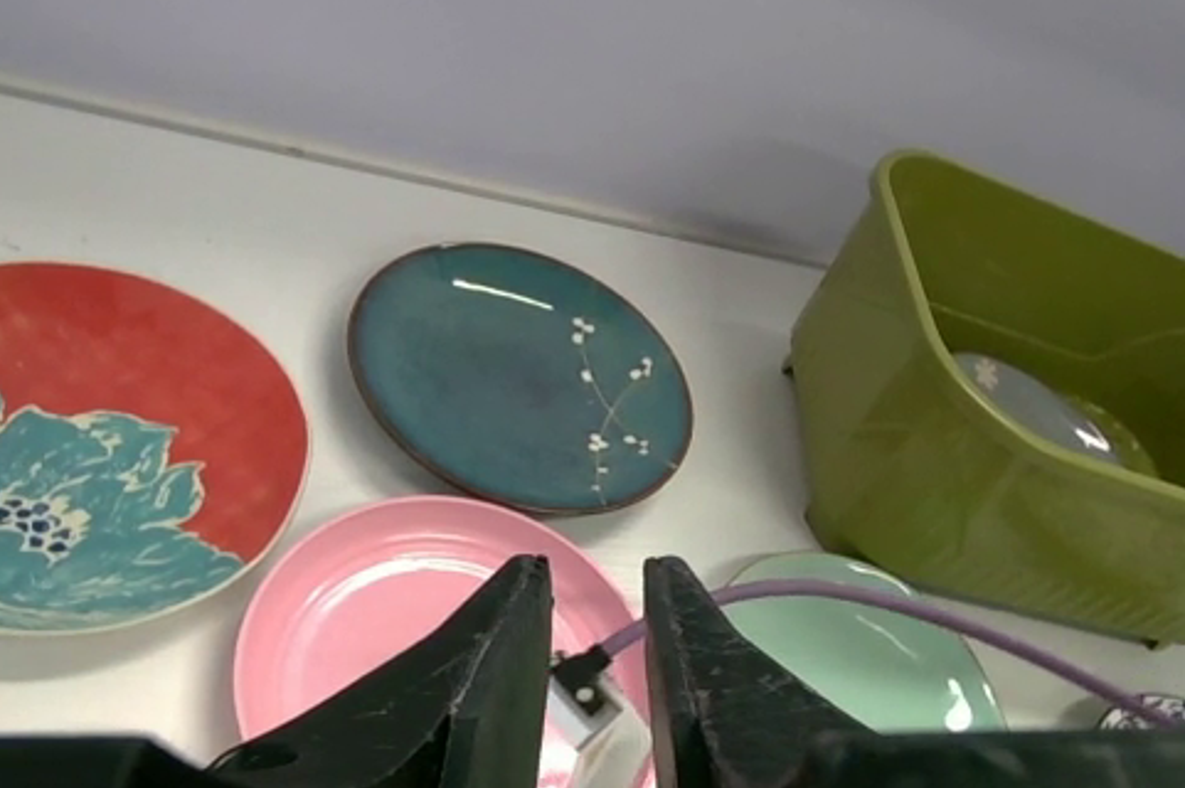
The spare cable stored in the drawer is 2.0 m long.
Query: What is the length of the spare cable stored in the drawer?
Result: 2.0 m
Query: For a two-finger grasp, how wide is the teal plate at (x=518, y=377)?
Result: 8.3 inches
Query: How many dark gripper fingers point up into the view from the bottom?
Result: Two
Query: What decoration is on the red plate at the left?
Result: A large teal flower
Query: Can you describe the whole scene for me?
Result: Several colourful plates, including red, dark teal, pink and mint green ones, lie on a white surface beside a pale wall. An olive-green container stands on the right with a shiny grey object inside it. Dark gripper fingers reach in from the bottom, near a purple cable with a pale connector.
